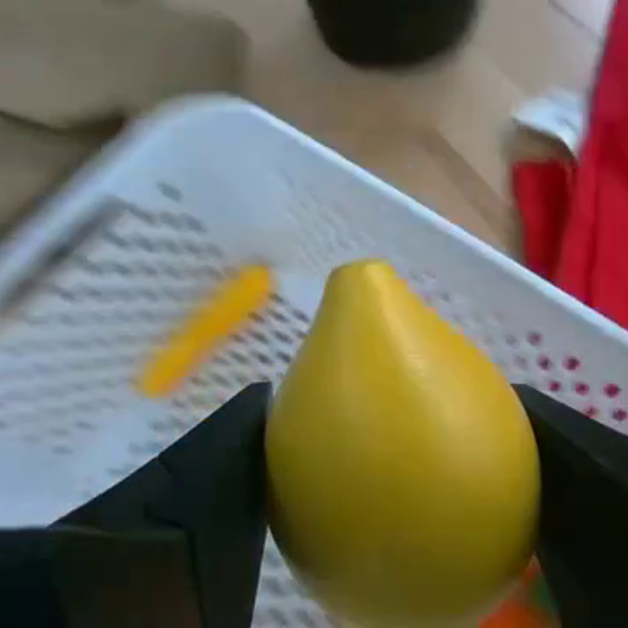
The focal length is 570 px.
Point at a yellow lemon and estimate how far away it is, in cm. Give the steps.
Location: (396, 443)
Opposite edges: (266, 456), (534, 438)
Size in the image = sqrt((534 - 266)^2 + (456 - 438)^2) = 269 px
True size ≈ 4.0 cm
Distance from the camera = focal length * true size / size in the image = 570 * 4.0 / 269 = 8.5 cm
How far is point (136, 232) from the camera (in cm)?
17.6
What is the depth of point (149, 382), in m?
0.212
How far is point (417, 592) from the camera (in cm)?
8.0
